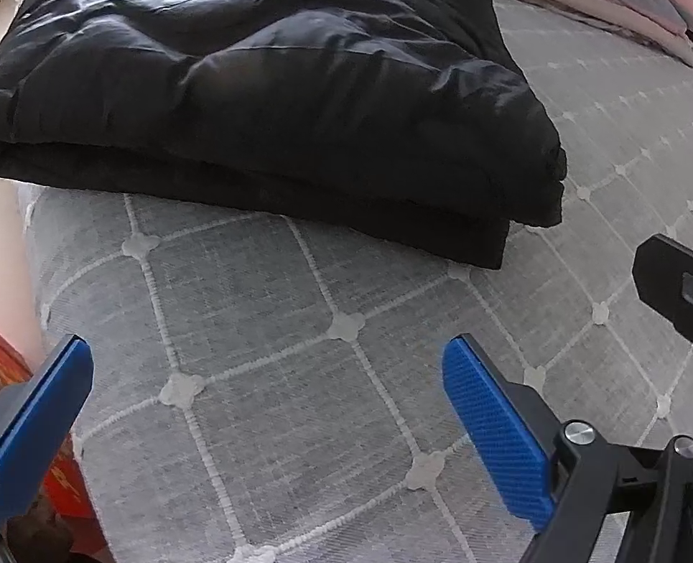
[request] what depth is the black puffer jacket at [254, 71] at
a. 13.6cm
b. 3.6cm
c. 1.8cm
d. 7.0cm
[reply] a
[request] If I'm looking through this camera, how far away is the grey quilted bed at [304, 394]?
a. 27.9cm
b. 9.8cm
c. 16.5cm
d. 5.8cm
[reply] c
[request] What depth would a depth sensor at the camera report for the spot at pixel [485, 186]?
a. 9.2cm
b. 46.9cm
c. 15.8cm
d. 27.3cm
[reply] c
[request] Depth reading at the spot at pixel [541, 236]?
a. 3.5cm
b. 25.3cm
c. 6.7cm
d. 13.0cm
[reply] b
